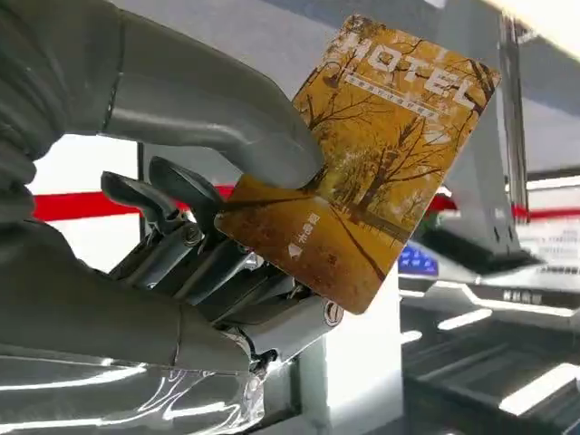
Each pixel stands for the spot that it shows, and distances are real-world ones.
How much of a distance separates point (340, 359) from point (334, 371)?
104 mm

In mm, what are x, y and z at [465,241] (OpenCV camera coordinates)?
(547, 75, 1198)

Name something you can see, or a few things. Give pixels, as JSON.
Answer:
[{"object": "golden hotel card", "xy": [372, 163]}]

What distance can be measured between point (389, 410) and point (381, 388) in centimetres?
26.0

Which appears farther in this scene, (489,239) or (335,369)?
(335,369)

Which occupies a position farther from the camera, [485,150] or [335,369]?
[335,369]

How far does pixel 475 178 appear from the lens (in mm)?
1182

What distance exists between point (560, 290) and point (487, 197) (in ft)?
21.396

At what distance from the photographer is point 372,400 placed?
11.353 feet

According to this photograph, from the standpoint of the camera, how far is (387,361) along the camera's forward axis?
11.746 feet

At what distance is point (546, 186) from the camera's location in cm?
642.1

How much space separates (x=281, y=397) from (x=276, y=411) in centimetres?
13.9

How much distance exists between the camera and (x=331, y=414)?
318.2 centimetres

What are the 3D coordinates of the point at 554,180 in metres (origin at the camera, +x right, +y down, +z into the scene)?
(4.418, -0.615, 6.333)

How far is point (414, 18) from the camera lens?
64.78 inches

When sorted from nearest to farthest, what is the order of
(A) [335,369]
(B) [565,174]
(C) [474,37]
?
(C) [474,37] < (A) [335,369] < (B) [565,174]

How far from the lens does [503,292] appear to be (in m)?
6.920

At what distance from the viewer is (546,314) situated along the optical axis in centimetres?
636.4
